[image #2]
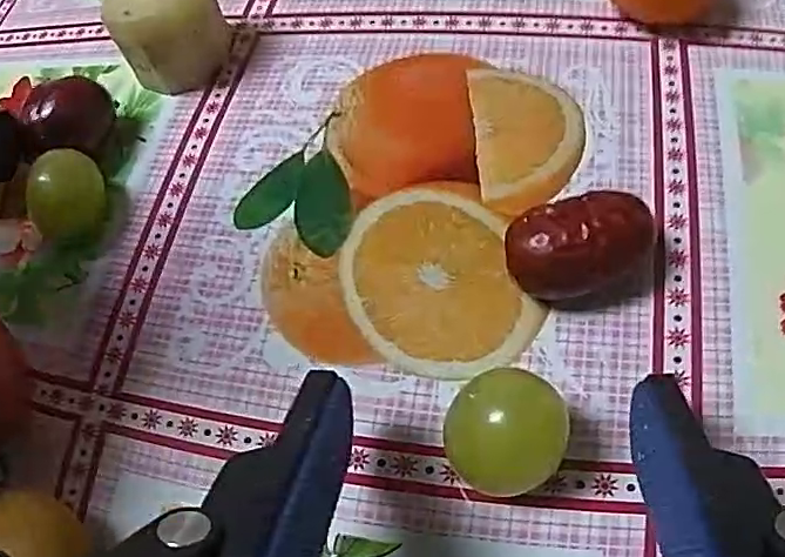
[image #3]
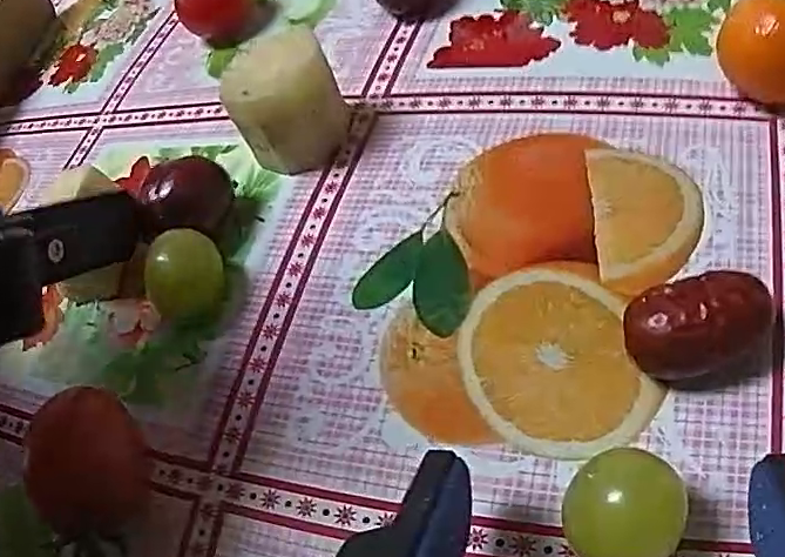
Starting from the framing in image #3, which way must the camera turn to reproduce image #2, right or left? Right.
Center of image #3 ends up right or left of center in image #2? Left.
